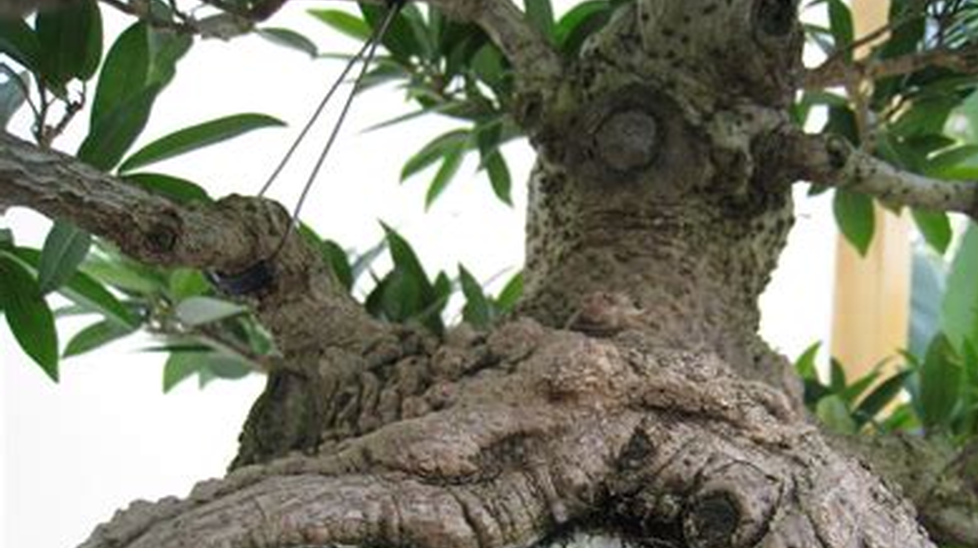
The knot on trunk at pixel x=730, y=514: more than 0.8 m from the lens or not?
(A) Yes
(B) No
(B)
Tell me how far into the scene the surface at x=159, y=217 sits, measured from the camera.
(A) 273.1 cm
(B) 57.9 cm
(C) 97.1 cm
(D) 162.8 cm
(B)
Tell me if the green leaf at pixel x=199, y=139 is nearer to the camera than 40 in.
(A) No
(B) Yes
(B)
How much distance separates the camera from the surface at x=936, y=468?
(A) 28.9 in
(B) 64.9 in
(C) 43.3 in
(A)
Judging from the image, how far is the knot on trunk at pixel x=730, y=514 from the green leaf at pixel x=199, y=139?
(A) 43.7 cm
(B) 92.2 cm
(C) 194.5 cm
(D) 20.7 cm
(D)
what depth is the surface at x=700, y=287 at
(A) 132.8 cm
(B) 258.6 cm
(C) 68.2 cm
(C)
